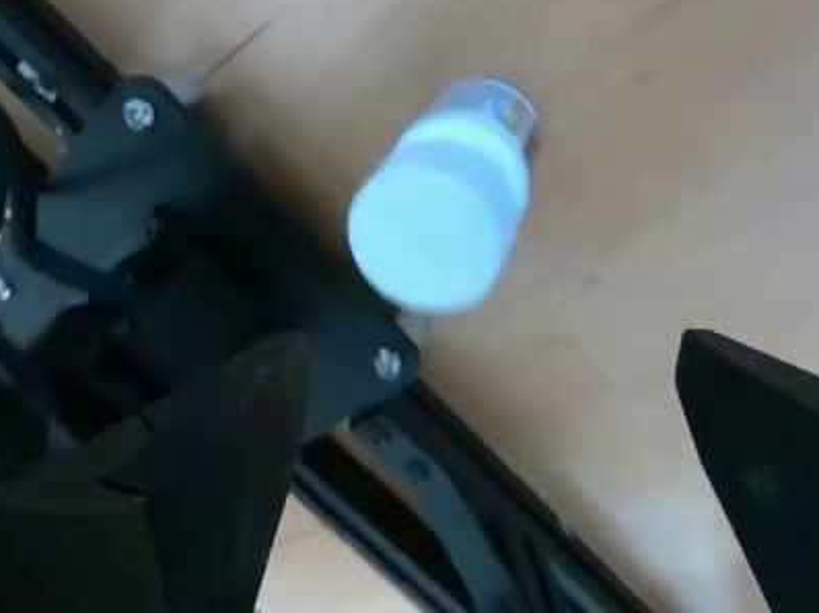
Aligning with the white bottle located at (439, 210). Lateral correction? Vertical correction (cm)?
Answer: left 0.7 cm and up 1.6 cm
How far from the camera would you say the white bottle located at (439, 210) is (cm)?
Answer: 13.5 cm
